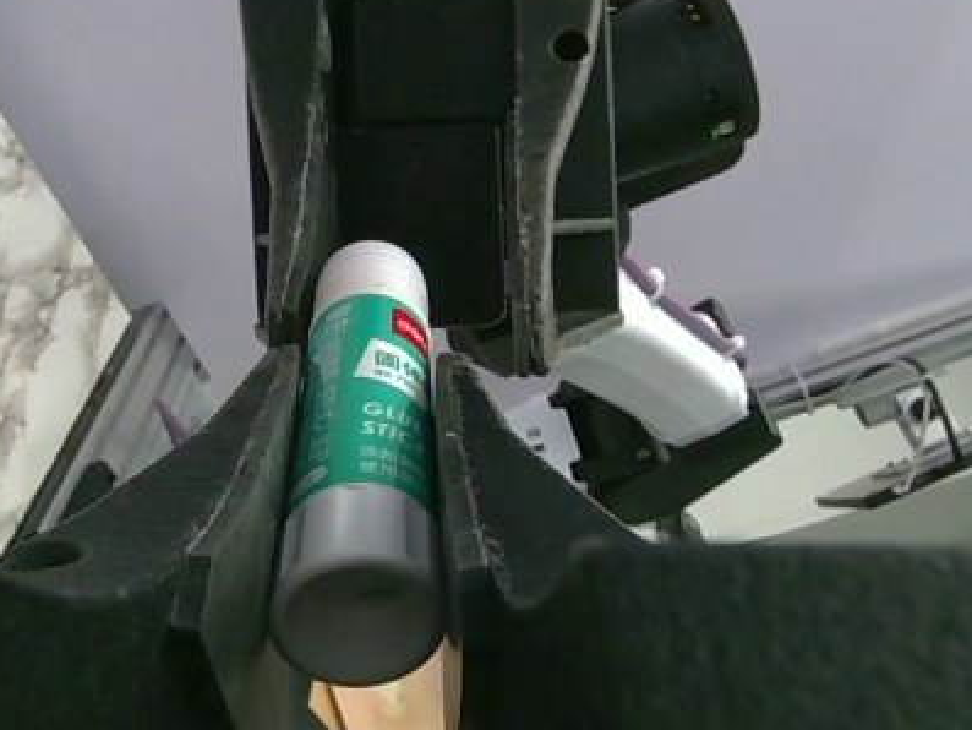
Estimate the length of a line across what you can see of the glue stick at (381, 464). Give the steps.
True size ≈ 1.4 cm
Edge pixels: (295, 464), (432, 464)
Size in the image = 432 - 295 = 137 px
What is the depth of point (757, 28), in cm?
74.3
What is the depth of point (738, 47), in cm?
29.6
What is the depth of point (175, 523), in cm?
8.2
